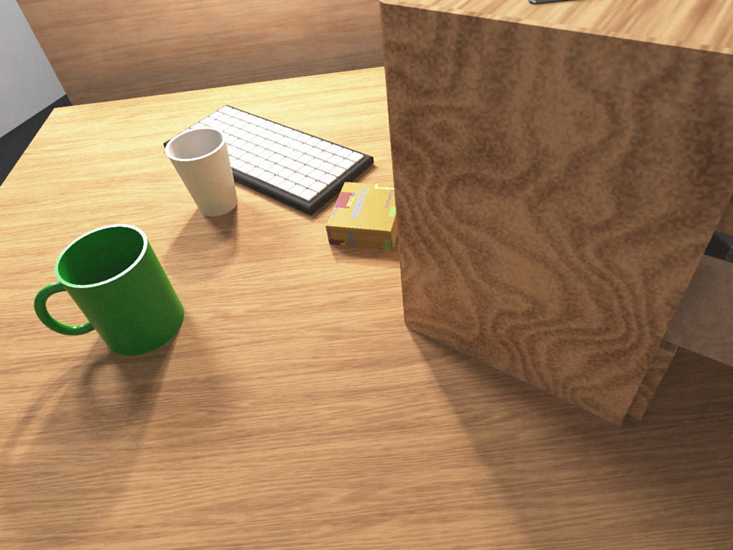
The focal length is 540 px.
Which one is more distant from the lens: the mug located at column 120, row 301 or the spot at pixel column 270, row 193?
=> spot at pixel column 270, row 193
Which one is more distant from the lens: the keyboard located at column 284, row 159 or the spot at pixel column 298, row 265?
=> keyboard located at column 284, row 159
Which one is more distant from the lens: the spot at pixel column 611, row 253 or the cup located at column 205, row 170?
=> cup located at column 205, row 170
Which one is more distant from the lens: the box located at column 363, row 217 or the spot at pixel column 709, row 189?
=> box located at column 363, row 217
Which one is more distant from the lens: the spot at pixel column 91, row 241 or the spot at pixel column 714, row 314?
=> spot at pixel column 91, row 241
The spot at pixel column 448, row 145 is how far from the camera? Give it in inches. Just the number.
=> 14.0
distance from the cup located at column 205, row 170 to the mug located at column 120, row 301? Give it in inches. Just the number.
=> 8.1
